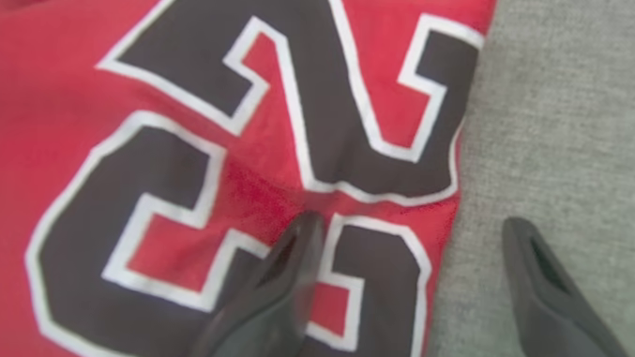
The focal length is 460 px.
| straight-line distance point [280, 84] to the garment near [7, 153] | 6.1 centimeters |
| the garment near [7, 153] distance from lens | 11.1 centimeters |
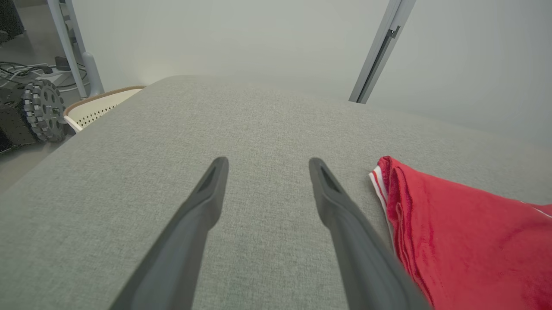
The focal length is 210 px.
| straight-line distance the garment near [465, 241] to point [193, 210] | 22.3 centimeters |
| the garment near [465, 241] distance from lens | 17.4 centimeters |
